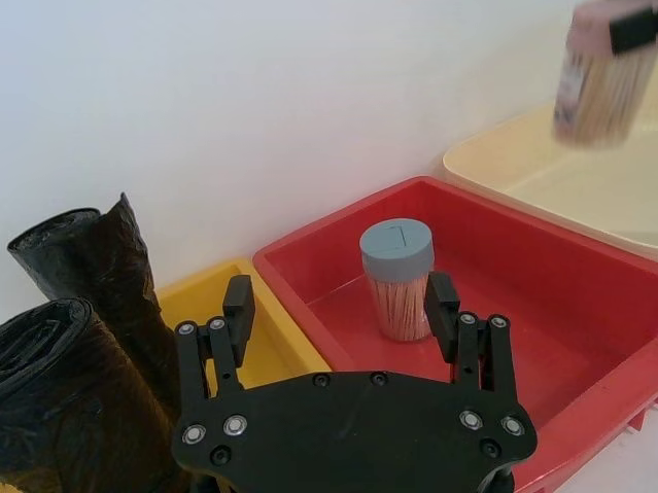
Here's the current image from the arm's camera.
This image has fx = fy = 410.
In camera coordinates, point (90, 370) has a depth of 136 millimeters.
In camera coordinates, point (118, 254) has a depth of 228 millimeters.
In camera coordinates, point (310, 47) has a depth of 320 millimeters.
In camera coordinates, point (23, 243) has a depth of 214 millimeters.
